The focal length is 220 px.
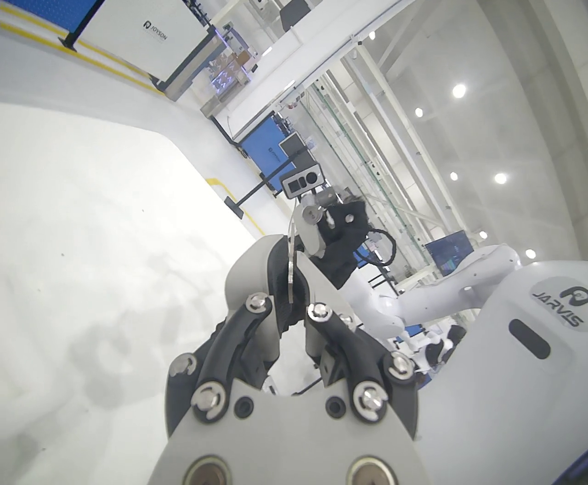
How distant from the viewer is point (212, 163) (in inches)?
121.90

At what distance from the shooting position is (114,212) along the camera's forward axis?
34.1 centimetres

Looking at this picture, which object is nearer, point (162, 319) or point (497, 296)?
point (162, 319)

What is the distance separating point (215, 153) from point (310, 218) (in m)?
3.822

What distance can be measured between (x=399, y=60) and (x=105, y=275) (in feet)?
19.914

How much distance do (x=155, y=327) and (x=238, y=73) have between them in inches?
190.57

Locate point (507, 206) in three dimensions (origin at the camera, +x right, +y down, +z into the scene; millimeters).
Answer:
(4535, -992, 4314)

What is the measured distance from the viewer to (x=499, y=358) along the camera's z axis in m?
0.294

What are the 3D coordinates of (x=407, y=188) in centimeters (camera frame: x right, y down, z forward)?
(316.8, -176.4, 591.6)

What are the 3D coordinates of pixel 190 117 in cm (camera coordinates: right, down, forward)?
(-162.3, -218.9, 343.5)

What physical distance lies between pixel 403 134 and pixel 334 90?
1960mm

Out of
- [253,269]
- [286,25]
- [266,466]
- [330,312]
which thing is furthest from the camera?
[286,25]

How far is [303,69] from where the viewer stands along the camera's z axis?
3.750m

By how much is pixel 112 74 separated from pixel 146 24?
25.14 inches

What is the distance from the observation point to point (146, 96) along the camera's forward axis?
251.2cm

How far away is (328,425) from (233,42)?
17.821 ft

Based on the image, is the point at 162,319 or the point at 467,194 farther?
the point at 467,194

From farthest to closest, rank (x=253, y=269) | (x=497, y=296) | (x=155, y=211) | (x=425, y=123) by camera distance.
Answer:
(x=425, y=123) → (x=155, y=211) → (x=497, y=296) → (x=253, y=269)

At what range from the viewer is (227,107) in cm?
414.2

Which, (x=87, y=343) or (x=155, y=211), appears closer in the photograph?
(x=87, y=343)

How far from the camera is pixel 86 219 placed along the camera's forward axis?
0.293 metres

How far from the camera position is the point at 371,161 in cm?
582.3

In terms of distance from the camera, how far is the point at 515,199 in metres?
4.111
